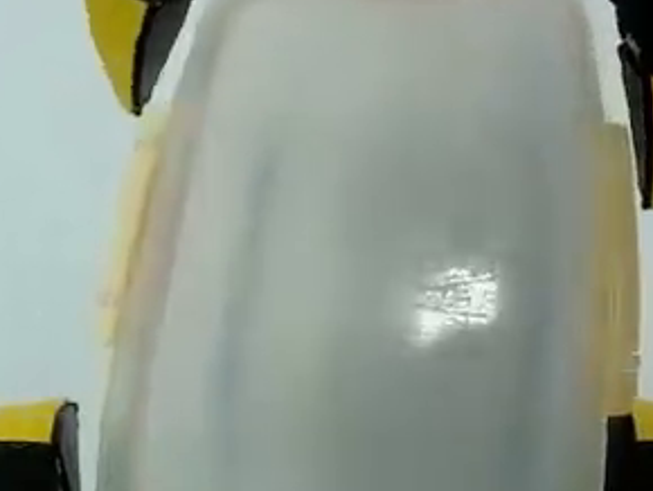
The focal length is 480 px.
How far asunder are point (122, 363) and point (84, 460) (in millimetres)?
51

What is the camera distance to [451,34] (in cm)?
18.2

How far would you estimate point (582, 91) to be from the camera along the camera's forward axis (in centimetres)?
16.2

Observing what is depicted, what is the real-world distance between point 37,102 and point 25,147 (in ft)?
0.10

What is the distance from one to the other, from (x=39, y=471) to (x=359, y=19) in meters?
0.20

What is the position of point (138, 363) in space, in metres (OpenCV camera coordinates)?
(-0.074, 0.047, 0.174)

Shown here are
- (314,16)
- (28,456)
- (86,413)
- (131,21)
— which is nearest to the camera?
(28,456)

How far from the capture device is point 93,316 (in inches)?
7.35

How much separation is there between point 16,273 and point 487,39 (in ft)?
0.81

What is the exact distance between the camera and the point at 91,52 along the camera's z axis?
0.757ft

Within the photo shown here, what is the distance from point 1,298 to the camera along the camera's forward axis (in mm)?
203

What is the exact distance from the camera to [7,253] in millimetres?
208

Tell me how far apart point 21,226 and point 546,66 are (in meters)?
0.26

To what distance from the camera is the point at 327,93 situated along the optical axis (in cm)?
18.6

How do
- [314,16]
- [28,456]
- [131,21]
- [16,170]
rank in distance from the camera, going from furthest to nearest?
[16,170]
[314,16]
[131,21]
[28,456]

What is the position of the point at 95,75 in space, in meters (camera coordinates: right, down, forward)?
(-0.126, -0.087, 0.225)

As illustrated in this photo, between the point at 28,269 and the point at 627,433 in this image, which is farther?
the point at 28,269

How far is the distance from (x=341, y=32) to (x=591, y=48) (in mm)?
110

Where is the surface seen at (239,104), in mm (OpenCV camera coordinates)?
(-38, -59, 195)

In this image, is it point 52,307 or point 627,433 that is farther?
point 52,307

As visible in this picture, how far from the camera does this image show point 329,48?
0.634ft

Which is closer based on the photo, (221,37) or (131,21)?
(131,21)

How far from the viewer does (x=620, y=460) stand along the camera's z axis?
7.6 centimetres
